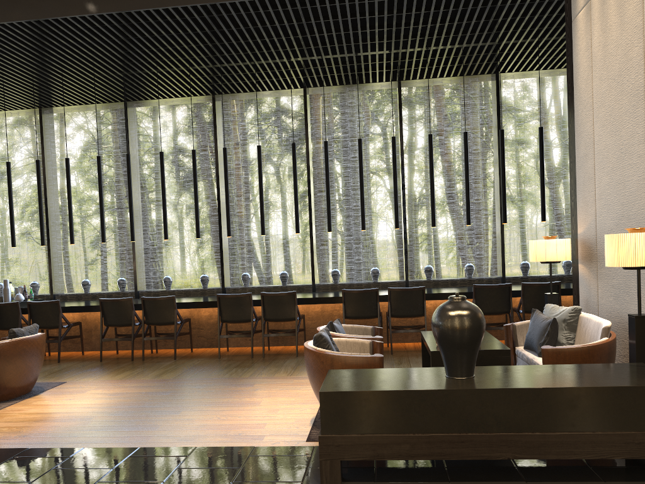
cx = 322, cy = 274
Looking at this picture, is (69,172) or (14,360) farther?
(69,172)

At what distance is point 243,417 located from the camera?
4451 mm

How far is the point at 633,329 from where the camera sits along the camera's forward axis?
11.7 feet

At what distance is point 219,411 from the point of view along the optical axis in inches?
183

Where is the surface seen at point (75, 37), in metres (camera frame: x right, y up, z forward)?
(-2.88, 2.78, 6.52)

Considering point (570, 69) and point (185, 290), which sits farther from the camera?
point (185, 290)

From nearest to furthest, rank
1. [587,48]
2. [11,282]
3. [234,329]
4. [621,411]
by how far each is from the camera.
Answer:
[621,411] → [587,48] → [234,329] → [11,282]

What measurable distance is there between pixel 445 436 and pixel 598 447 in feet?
2.58

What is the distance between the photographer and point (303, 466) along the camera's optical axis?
3342 mm

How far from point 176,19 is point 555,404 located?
5.69 metres

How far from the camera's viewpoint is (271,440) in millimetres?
3870

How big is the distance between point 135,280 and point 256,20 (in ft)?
16.0

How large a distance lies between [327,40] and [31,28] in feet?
11.3

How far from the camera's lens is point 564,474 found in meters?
3.06

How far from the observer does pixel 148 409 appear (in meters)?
4.80

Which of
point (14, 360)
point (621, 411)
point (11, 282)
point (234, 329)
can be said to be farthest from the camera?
point (11, 282)

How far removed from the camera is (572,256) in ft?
18.0

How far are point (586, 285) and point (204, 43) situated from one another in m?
5.27

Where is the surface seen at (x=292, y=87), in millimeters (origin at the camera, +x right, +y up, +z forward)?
(-473, 2967, 8814)

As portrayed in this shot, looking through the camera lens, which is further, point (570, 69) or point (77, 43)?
point (77, 43)

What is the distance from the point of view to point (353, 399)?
304cm

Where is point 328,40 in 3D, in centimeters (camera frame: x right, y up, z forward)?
(8, 296, 702)

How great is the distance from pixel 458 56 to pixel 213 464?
6550mm
